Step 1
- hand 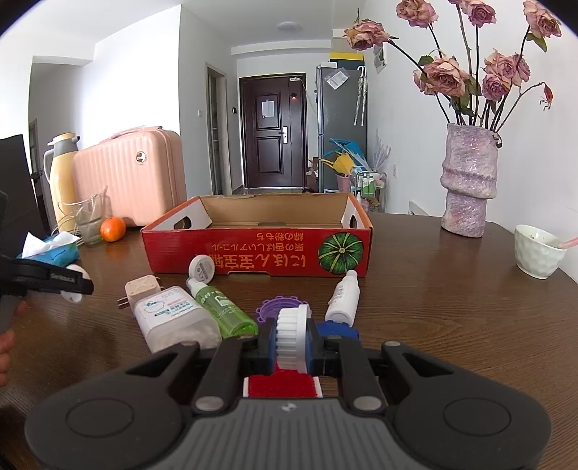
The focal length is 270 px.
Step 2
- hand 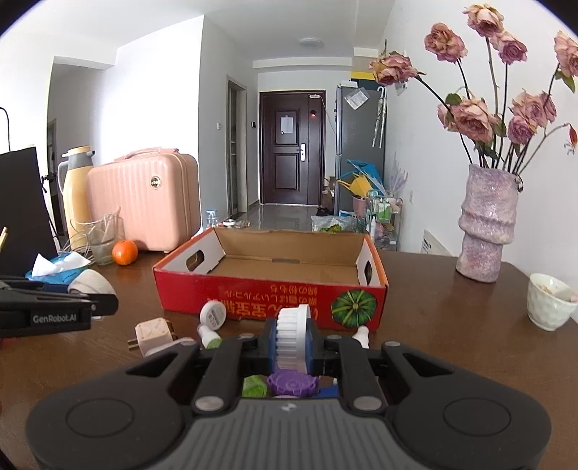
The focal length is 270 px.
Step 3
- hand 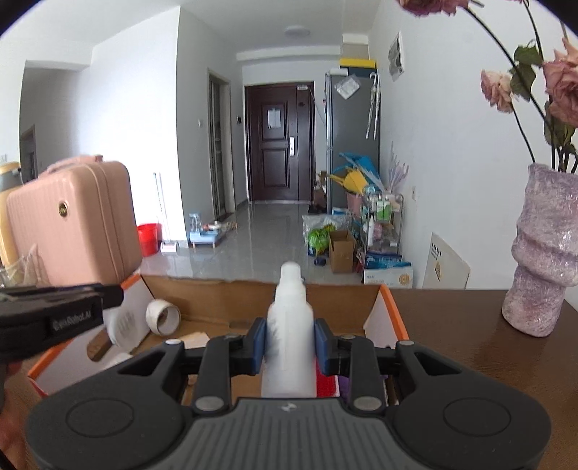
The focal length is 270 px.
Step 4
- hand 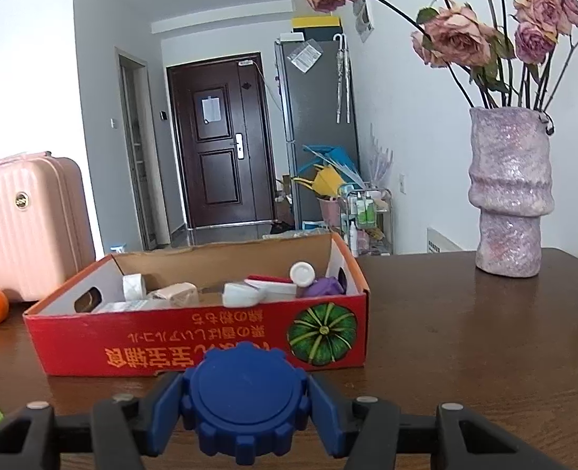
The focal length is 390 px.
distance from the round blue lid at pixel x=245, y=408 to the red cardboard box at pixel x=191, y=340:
8.4 inches
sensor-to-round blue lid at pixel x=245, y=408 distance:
4.8 inches
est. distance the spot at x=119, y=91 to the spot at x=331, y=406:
148.7 inches
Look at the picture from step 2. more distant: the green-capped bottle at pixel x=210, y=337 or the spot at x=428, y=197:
the spot at x=428, y=197
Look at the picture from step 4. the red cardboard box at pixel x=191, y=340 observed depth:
12.7 inches
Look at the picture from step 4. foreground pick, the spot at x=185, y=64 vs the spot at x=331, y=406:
the spot at x=331, y=406
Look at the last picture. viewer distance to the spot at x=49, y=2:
89.9 inches
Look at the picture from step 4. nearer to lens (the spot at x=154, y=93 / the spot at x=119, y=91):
the spot at x=119, y=91
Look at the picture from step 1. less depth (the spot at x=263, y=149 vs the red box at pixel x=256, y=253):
the red box at pixel x=256, y=253
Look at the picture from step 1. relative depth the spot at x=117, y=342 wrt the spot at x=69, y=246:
-6.8 inches
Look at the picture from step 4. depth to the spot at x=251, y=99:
182.8 inches
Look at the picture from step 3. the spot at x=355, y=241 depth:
80.8 inches
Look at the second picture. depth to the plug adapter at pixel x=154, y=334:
11.1 inches
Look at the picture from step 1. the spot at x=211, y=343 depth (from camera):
9.0 inches
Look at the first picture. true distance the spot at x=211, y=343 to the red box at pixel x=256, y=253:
6.1 inches
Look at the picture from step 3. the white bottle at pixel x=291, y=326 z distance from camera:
5.0 inches
